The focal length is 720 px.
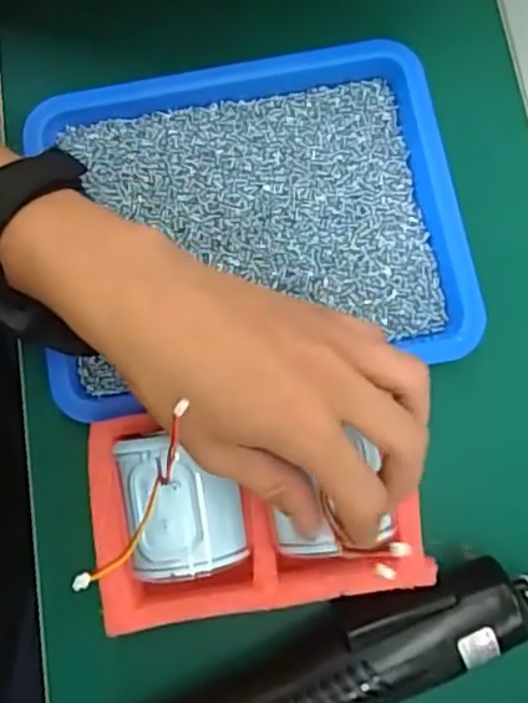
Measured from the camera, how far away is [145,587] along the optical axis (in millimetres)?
336

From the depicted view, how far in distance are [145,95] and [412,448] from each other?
228mm

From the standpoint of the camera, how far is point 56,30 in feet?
1.32

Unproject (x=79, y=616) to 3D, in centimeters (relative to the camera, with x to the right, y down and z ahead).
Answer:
(-9.0, 12.5, 36.9)

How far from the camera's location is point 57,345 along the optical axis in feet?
1.06

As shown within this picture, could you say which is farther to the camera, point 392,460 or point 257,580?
point 257,580

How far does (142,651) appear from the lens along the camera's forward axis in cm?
37.1

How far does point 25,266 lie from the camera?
0.27 meters

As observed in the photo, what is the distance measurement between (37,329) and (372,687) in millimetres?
213

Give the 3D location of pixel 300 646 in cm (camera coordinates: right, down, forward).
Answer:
(1.6, 13.2, 35.7)

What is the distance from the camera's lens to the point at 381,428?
0.27 metres

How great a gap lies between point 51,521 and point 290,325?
0.584 ft

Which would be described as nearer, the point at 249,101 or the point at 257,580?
the point at 257,580

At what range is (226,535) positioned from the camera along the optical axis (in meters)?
0.34

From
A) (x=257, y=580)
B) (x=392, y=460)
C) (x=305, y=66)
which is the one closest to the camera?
(x=392, y=460)

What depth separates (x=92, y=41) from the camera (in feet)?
1.34

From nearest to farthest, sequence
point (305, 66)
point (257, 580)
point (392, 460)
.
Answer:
point (392, 460)
point (257, 580)
point (305, 66)

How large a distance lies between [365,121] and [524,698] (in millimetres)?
295

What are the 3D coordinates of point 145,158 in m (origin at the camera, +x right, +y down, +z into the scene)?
(-0.065, -0.105, 0.377)

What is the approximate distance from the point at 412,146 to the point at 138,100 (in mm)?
152

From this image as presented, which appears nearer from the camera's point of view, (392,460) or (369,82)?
(392,460)

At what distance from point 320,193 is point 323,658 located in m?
0.22

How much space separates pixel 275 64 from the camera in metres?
0.37
